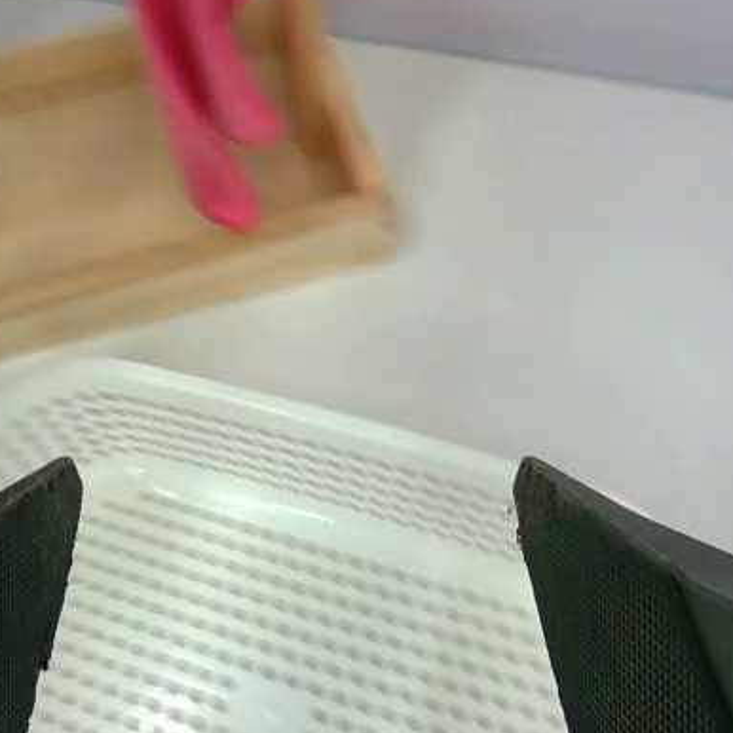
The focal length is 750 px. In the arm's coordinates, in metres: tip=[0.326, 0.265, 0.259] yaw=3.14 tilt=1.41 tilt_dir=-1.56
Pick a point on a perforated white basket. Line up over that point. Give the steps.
Perforated white basket: pixel (299, 635)
Going straight down, the gripper lands at: (348, 672)
Offset right in the picture ≈ -0.024 m
Offset up in the picture ≈ 0.017 m
Picture right, in the arm's axes = (cos(yaw), sin(yaw)) = (cos(3.14), sin(3.14)) = (-1.000, 0.002)
Picture up, in the arm's axes = (-sin(yaw), cos(yaw)) = (-0.002, -1.000)
Move = offset right × picture right + offset up × picture up = -0.024 × (-1.000, 0.002) + 0.017 × (-0.002, -1.000) = (0.024, -0.017) m
Target = tip + move = (0.326, 0.265) + (0.024, -0.017) = (0.350, 0.248) m
Length of the move = √(0.024² + (-0.017)²) = 0.029 m
Lined up before the move (within 0.02 m)? 0.029 ≥ 0.02, so no
